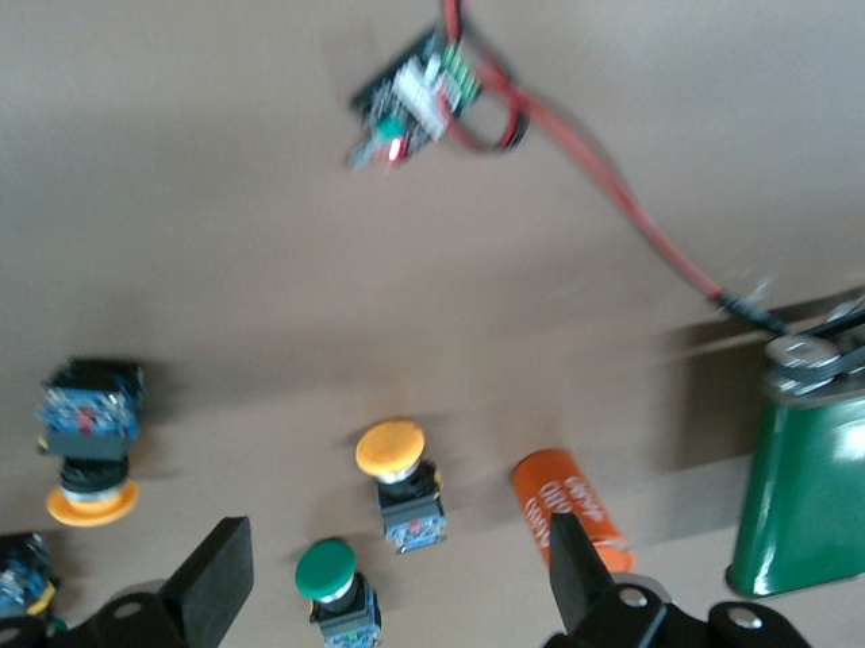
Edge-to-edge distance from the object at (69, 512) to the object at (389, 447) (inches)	4.7 inches
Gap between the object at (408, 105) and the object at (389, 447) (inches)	5.6 inches
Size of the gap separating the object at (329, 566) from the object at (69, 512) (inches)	4.0 inches
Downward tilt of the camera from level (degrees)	63 deg
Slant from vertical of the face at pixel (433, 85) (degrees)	87 deg
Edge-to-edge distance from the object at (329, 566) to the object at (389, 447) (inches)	3.0 inches
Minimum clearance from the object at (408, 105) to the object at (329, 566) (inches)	9.1 inches
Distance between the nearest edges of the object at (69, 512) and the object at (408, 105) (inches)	8.1 inches
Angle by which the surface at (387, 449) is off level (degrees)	79 deg
